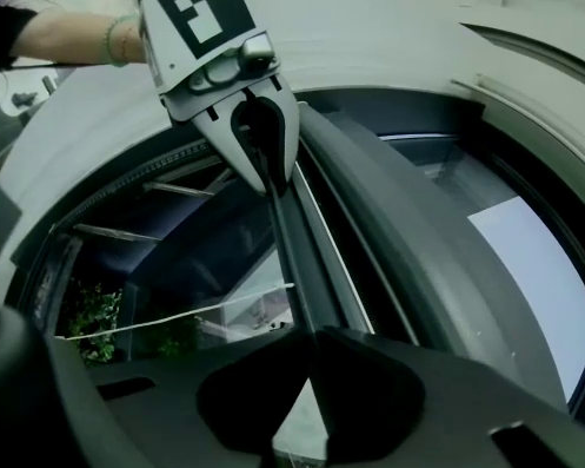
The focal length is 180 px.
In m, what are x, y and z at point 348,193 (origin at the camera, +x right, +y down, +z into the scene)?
(0.046, -0.033, 0.138)

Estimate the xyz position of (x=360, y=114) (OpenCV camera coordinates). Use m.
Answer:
(0.160, -0.295, 0.372)

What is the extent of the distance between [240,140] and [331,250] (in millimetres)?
122

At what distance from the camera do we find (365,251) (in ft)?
0.39

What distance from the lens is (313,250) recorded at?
0.14 meters

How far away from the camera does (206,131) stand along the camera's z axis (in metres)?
0.13

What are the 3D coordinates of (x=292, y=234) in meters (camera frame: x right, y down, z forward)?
(0.000, 0.000, 0.148)

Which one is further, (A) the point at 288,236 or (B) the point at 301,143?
(B) the point at 301,143

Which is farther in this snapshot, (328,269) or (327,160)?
(327,160)

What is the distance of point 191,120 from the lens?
12.4 centimetres

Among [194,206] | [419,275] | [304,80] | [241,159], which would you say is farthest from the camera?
[194,206]

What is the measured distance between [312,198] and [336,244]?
49 mm

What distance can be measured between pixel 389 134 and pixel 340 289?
499 millimetres

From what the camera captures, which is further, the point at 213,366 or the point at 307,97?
the point at 307,97

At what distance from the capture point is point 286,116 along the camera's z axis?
152 millimetres

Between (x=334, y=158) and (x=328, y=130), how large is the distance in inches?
2.66

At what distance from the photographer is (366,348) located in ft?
0.20

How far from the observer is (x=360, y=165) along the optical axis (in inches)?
5.81

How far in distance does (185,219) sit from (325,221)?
0.45 metres

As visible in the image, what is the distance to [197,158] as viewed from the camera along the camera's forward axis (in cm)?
34.4

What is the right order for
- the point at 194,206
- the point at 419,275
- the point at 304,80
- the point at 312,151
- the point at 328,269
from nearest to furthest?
the point at 419,275
the point at 328,269
the point at 312,151
the point at 304,80
the point at 194,206

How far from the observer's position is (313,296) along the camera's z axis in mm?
121

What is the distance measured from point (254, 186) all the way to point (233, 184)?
11.12 inches
